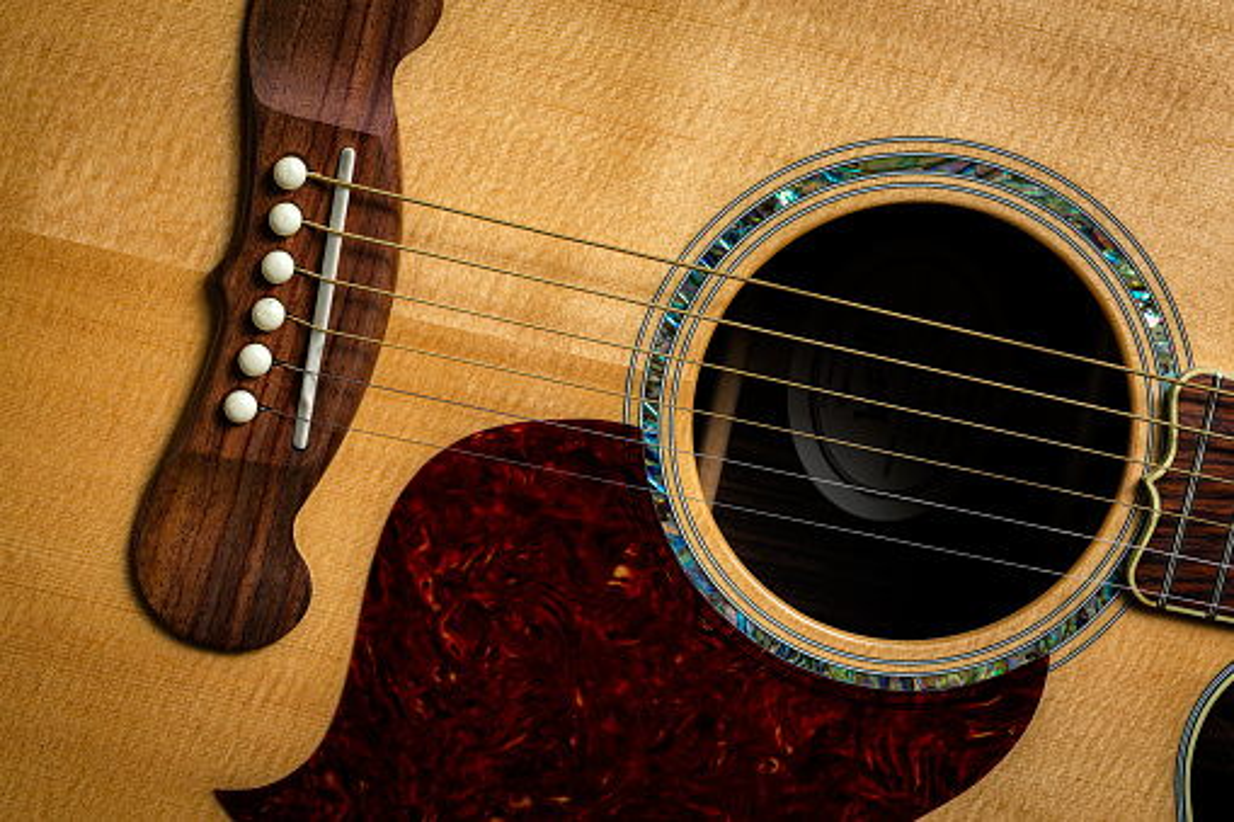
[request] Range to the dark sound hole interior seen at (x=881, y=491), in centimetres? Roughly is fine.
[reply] about 31 centimetres
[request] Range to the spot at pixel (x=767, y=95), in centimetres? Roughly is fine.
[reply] about 24 centimetres
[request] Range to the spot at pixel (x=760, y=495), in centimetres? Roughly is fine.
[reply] about 31 centimetres
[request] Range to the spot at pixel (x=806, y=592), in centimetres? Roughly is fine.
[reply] about 31 centimetres
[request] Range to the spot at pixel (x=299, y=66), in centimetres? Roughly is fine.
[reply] about 22 centimetres
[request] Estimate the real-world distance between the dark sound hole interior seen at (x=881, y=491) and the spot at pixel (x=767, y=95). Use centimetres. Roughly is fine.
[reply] about 11 centimetres
